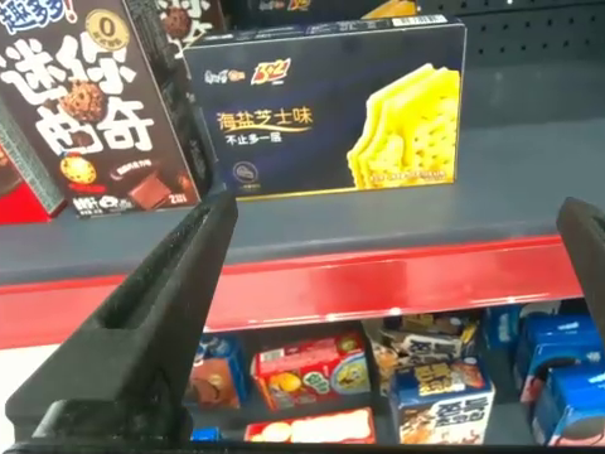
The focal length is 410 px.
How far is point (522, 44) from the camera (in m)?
0.465
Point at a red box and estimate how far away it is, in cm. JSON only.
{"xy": [311, 371], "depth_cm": 59.0}
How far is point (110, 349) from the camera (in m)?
0.073
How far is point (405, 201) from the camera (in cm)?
29.9
